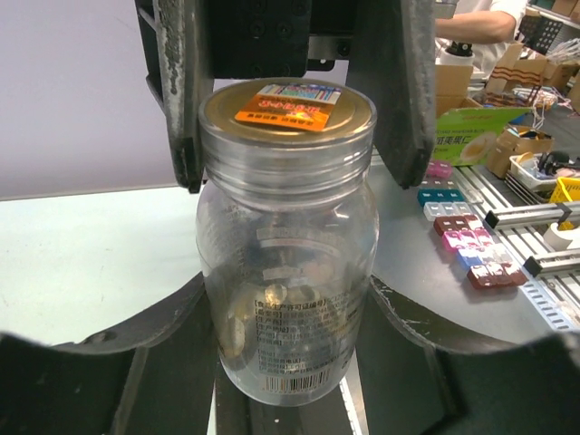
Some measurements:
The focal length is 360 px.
Report the depth value at pixel (548,176). Use inches.

roughly 92.1 inches

What's the distance to pixel (343,214) from the camera position (inches)?

roughly 3.4 inches

Depth of pixel (106,64) minus depth of pixel (500,380) (inches)?

roughly 22.4 inches

How far from pixel (416,65) is pixel (256,43) (inches)?

roughly 3.2 inches

Which would the camera see as farther away: pixel (256,43) or pixel (416,65)?

pixel (256,43)

In this image, is pixel (43,155) over 11 inches away from the camera? Return a boolean.

true

